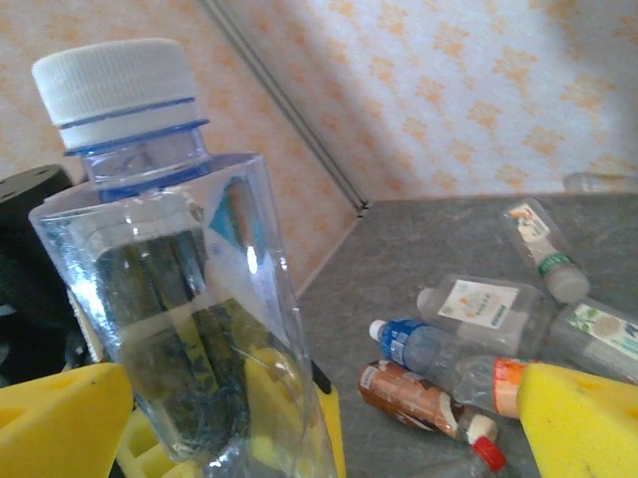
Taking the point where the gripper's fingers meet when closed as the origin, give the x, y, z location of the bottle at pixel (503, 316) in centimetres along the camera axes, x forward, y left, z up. [35.7, -21.0, -5.8]
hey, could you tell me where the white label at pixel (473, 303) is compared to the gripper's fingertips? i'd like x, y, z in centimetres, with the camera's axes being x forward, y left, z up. [39.8, -18.9, -5.0]
